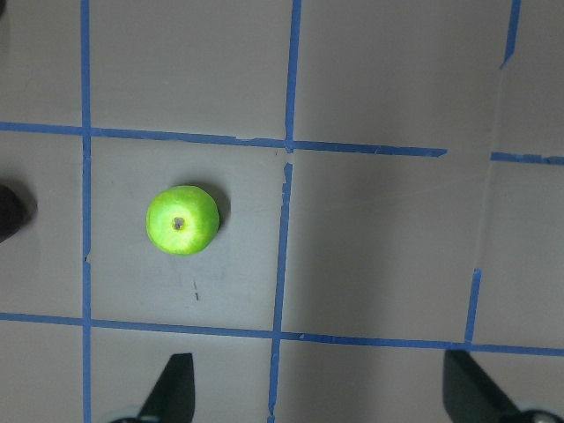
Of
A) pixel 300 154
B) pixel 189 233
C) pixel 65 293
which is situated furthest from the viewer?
pixel 65 293

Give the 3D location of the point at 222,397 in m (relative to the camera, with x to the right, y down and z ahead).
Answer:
(-0.080, 0.238, 0.528)

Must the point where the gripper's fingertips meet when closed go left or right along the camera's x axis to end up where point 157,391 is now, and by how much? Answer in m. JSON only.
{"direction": "left", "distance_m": 0.049}

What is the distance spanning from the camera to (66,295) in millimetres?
511

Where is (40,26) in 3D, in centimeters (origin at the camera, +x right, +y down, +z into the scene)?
(-27.7, -21.2, 46.1)

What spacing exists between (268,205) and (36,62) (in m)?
0.313

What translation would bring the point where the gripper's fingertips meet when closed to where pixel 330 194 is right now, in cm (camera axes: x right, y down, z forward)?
(4.2, -8.0, 32.5)

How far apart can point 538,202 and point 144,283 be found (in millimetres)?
485

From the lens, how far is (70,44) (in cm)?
46.4

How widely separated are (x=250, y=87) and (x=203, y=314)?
0.281 metres

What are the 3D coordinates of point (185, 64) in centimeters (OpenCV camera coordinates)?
(-11.2, -16.9, 46.5)

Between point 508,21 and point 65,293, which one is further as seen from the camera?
point 65,293

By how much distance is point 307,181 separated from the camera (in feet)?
1.587

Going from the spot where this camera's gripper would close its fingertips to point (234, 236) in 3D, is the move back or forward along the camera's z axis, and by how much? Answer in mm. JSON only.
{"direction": "forward", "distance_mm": 336}

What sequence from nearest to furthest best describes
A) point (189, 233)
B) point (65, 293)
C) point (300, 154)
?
point (189, 233) → point (300, 154) → point (65, 293)

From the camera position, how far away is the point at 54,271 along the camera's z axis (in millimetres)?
506

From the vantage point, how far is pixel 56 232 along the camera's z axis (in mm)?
499

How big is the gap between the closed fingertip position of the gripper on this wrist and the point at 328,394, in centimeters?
40.7

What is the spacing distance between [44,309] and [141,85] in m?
0.306

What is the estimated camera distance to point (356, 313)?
50.8 cm

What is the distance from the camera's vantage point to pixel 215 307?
1.673 ft

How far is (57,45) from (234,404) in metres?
0.485

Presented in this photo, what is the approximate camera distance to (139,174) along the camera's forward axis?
0.486 meters

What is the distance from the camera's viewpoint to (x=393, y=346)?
1.685ft

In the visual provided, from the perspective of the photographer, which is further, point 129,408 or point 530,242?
point 129,408

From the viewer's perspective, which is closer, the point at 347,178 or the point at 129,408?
the point at 347,178

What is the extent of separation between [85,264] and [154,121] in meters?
0.198
